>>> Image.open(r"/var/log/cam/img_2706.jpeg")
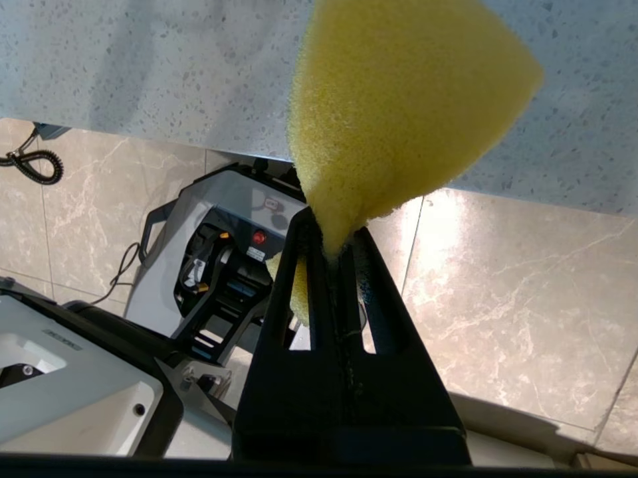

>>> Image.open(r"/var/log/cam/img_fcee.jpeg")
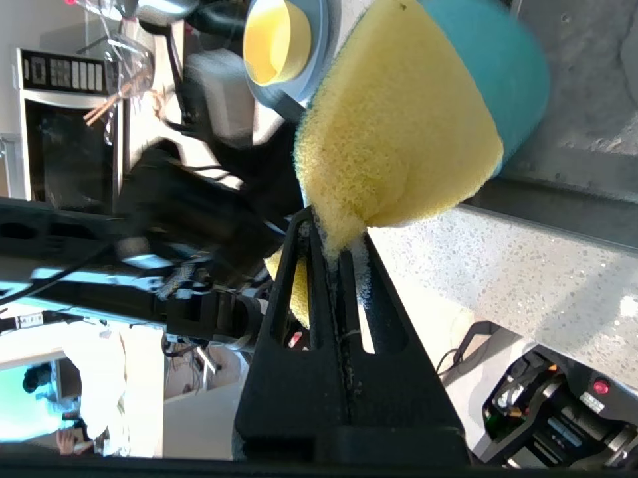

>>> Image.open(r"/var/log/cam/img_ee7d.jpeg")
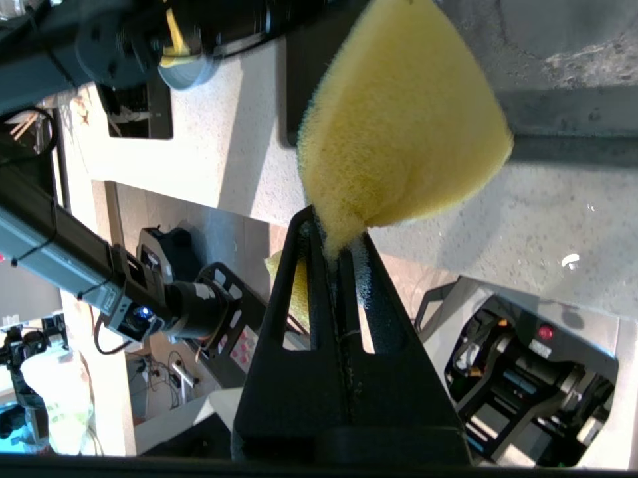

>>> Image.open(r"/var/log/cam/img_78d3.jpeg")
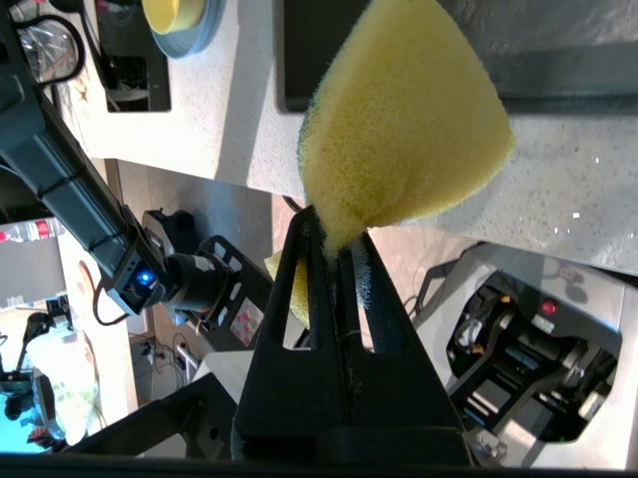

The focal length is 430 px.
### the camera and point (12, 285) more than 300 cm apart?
no

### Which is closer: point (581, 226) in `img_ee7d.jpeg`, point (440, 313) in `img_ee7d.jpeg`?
point (581, 226) in `img_ee7d.jpeg`

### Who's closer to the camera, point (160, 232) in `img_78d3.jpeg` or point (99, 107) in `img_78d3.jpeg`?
point (99, 107) in `img_78d3.jpeg`

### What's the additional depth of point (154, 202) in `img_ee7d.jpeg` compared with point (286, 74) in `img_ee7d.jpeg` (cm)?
229.4 cm

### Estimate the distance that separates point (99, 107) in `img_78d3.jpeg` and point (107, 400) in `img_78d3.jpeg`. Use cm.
105.1 cm

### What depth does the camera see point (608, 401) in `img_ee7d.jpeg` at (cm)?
96.3 cm

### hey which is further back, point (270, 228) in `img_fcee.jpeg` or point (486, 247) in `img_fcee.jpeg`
point (486, 247) in `img_fcee.jpeg`

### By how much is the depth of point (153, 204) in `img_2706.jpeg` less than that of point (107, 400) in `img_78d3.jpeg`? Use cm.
20.2 cm

